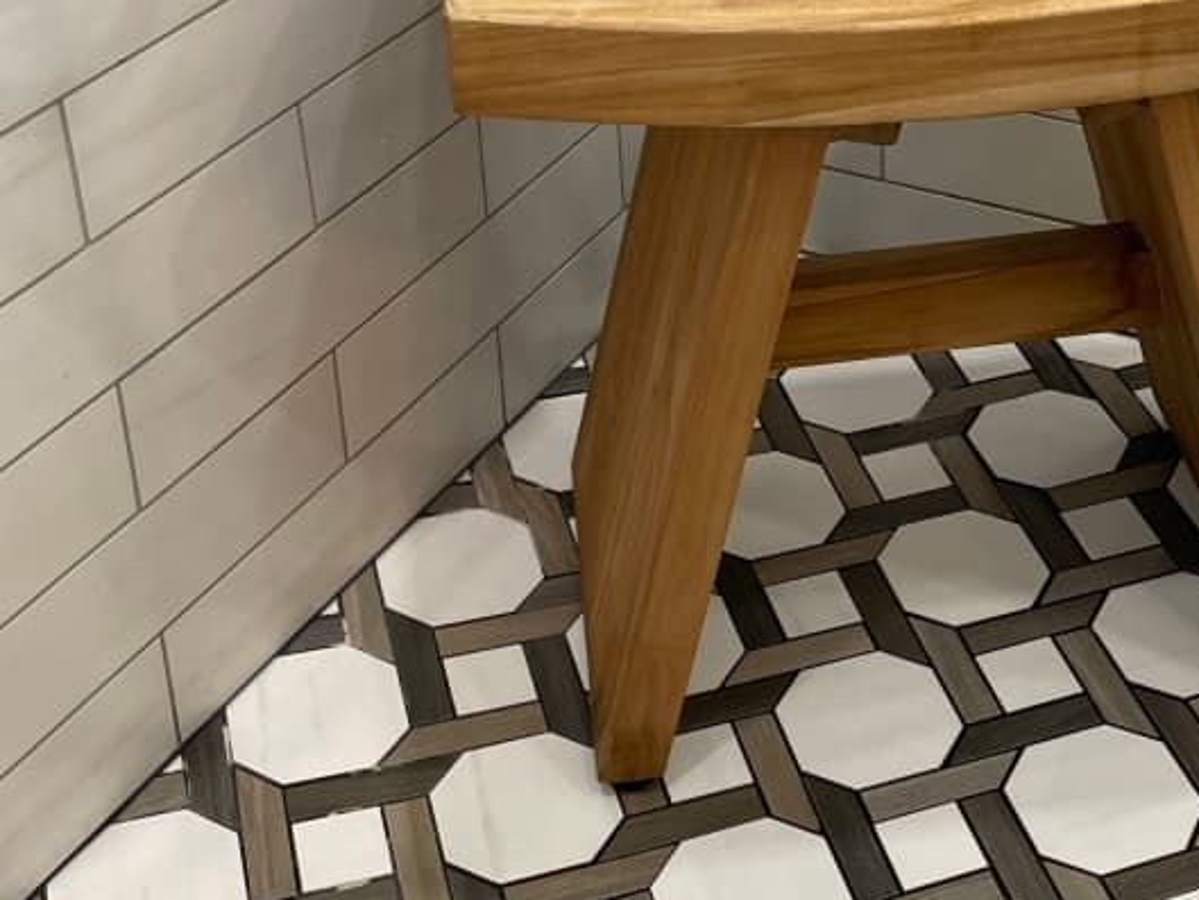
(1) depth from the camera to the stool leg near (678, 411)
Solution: roughly 1.7 m
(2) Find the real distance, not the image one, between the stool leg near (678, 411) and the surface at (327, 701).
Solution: roughly 0.3 m
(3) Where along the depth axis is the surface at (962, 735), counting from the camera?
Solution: roughly 1.8 m
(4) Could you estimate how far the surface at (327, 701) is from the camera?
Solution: roughly 1.8 m
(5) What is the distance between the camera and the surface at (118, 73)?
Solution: roughly 1.6 m
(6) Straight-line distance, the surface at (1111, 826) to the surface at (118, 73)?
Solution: roughly 0.6 m
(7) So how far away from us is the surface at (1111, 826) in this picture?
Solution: roughly 1.7 m
